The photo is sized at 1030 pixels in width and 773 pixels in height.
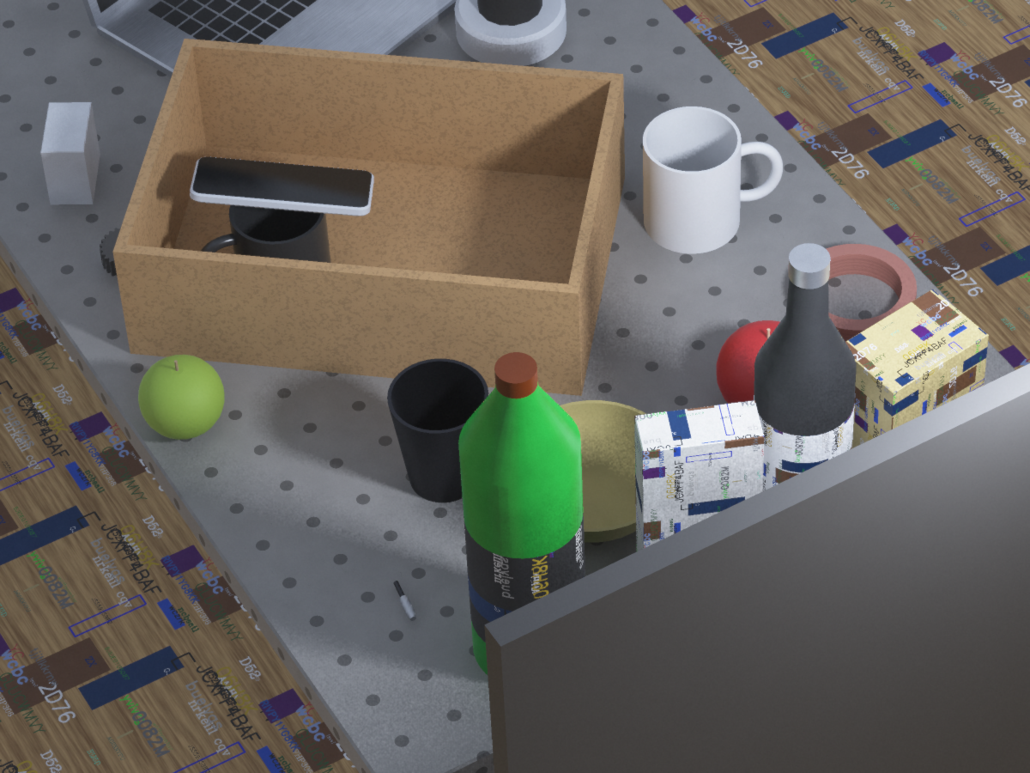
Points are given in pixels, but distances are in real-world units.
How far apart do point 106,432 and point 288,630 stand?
1.080m

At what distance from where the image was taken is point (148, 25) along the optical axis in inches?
123.21

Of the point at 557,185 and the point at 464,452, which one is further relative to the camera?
the point at 557,185

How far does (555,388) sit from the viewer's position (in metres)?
2.816

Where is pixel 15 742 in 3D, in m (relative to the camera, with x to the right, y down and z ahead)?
(-0.496, 0.354, 3.420)

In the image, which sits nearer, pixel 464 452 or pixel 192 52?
pixel 464 452

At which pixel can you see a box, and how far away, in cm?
[70, 153], 294.5 cm

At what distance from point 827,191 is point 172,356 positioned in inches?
23.39

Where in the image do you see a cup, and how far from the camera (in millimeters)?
(434, 423), 2757 millimeters

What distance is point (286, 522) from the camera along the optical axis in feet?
8.976

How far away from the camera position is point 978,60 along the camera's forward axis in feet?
13.289

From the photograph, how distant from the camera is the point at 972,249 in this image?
383.9cm

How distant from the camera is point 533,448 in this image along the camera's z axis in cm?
243.5

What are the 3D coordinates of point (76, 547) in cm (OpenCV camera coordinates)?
(-45.7, 16.8, 359.0)

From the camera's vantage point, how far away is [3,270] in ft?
12.699

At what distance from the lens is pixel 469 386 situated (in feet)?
8.928

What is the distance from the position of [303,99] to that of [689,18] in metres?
1.229

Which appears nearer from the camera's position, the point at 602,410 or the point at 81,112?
the point at 602,410

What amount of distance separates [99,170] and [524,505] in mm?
727
